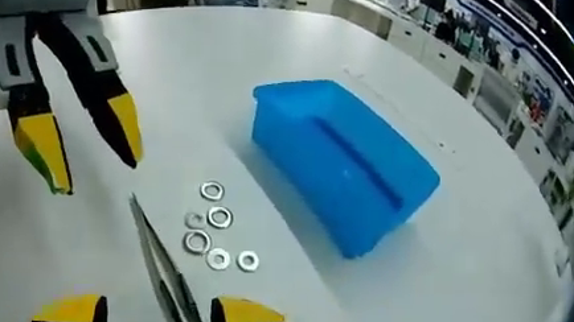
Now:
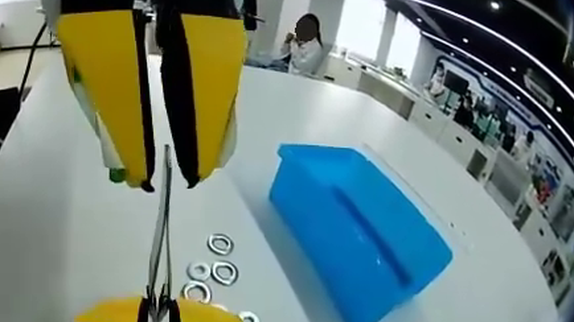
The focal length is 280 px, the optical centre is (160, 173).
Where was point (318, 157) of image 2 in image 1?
[295, 92]
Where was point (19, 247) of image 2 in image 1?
[27, 233]
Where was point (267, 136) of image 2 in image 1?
[243, 76]
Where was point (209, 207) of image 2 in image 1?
[194, 155]
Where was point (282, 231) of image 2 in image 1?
[269, 169]
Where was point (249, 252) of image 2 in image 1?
[240, 196]
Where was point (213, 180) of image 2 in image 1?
[196, 129]
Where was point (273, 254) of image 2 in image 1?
[263, 192]
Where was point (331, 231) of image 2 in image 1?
[315, 165]
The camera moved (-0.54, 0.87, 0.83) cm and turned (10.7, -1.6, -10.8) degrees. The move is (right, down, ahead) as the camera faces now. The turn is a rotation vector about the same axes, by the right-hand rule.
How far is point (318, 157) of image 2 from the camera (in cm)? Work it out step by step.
Same point in image 1: (295, 92)
Lens distortion: too large to triangulate
Depth ~ 24.3 cm
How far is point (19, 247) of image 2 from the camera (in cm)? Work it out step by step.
Same point in image 1: (27, 233)
Lens distortion: too large to triangulate
Depth ~ 17.1 cm
